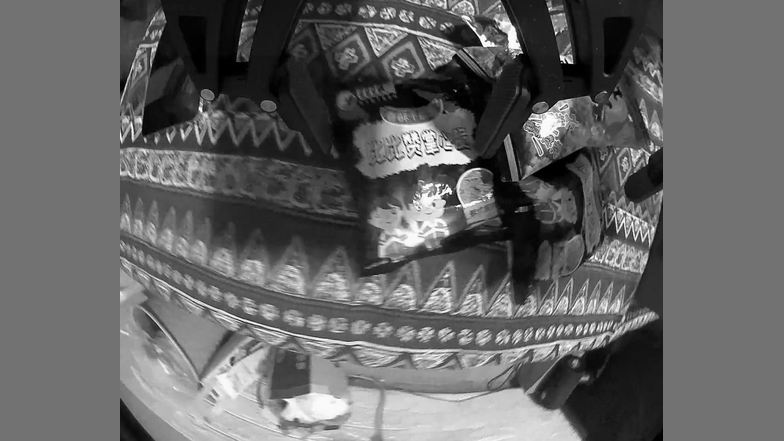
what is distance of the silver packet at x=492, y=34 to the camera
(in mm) Around 99 mm
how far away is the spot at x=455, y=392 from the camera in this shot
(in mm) Around 619 mm
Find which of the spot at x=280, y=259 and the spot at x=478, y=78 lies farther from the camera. The spot at x=280, y=259
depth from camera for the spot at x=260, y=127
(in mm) Around 121 mm
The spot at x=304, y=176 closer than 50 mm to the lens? No
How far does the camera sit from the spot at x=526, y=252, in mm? Around 114 mm
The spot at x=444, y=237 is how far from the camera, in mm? Around 110 mm
